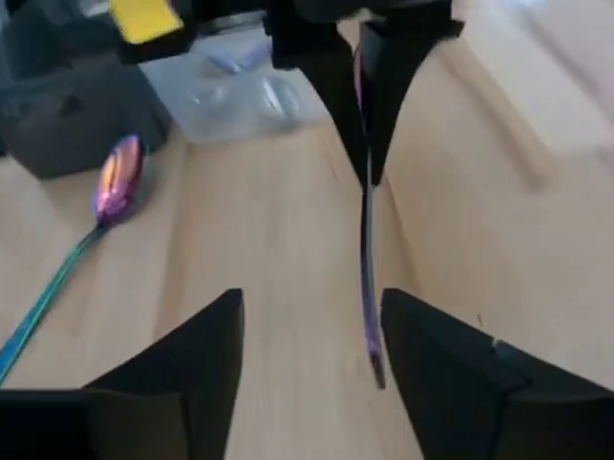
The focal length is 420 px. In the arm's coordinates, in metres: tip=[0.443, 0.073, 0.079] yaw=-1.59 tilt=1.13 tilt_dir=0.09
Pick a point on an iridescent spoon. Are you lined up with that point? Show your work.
Iridescent spoon: pixel (113, 197)
Where the gripper would land if lowered vertically: (352, 419)
Error right in the image ≈ -0.142 m
Error up in the image ≈ 0.147 m
Image right, in the arm's axes = (cos(yaw), sin(yaw)) = (cos(-1.59), sin(-1.59)) = (-0.019, -1.000)
Image up, in the arm's axes = (-sin(yaw), cos(yaw)) = (1.000, -0.019)
Move = error right * image right + error up * image up = -0.142 * (-0.019, -1.000) + 0.147 * (1.000, -0.019) = (0.150, 0.139) m
Target = tip + move = (0.443, 0.073) + (0.150, 0.139) = (0.593, 0.212) m
Length of the move = sqrt(0.150^2 + 0.139^2) = 0.205 m
Lined up (within 0.02 m)? 0.205 >= 0.02, so no
